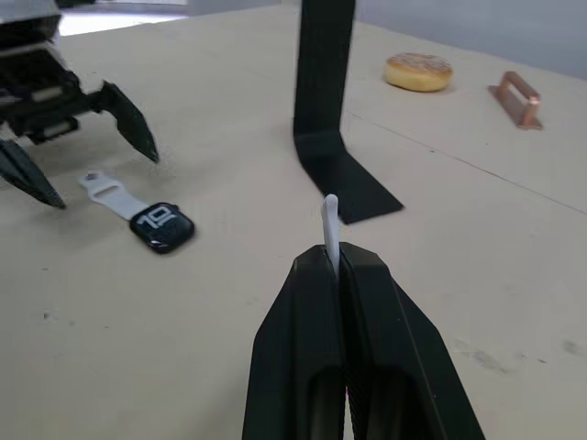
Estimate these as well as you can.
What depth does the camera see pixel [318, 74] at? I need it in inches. 12.2
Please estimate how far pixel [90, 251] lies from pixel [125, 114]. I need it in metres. 0.111
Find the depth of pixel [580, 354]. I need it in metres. 0.193
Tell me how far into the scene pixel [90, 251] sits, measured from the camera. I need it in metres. 0.239
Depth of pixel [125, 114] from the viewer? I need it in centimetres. 27.9
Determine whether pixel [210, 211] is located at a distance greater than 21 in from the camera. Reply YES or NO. NO
